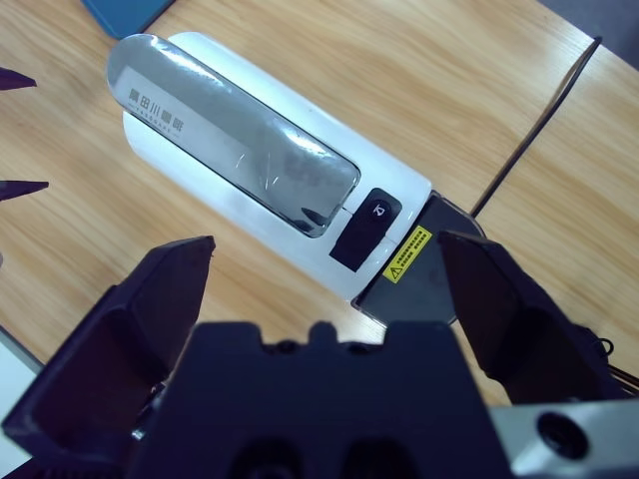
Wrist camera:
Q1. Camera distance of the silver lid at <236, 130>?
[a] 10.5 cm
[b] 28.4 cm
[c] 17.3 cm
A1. [c]

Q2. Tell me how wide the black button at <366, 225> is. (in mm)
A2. 20 mm

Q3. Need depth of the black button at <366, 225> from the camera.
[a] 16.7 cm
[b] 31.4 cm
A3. [a]

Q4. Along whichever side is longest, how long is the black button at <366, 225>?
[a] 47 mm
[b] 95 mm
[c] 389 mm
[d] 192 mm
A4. [a]

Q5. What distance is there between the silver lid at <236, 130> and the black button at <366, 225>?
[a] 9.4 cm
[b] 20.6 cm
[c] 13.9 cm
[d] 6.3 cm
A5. [a]

